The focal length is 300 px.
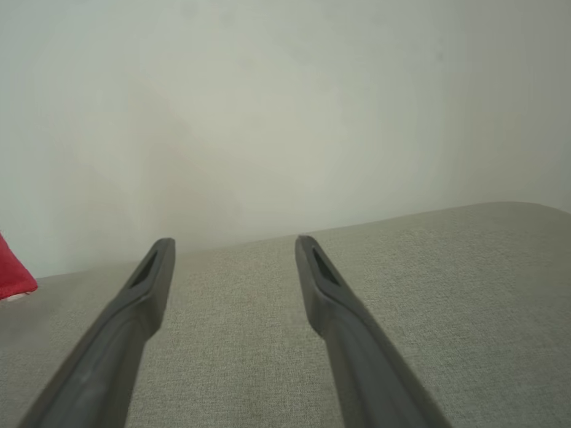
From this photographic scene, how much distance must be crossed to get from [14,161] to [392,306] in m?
0.677

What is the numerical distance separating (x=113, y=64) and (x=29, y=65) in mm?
155

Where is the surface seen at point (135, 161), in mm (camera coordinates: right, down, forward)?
(-272, -96, 517)

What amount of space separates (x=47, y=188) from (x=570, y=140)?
36.93 inches

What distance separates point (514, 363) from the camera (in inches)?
8.36

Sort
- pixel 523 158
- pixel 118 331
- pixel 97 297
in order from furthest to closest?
pixel 523 158, pixel 97 297, pixel 118 331

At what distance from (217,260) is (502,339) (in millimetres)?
296

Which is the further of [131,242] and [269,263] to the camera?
[131,242]

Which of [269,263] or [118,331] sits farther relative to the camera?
[269,263]

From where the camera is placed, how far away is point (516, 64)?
19.45 inches

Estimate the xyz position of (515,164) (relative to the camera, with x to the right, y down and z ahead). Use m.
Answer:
(0.389, -0.083, 0.553)

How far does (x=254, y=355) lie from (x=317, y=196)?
361 mm

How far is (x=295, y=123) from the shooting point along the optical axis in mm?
510

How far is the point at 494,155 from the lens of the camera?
54.6 centimetres

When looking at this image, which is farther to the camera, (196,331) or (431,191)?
(431,191)

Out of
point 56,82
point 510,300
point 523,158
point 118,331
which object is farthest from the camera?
point 523,158

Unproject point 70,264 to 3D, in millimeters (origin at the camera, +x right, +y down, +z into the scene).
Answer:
(-462, 111, 588)

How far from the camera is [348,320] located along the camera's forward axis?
0.077m

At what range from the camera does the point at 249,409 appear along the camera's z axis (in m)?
0.200

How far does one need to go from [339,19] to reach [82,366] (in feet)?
1.741

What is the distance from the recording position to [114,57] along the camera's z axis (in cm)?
45.6

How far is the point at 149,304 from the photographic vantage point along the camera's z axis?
0.256 feet

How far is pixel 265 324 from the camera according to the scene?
26.7 cm
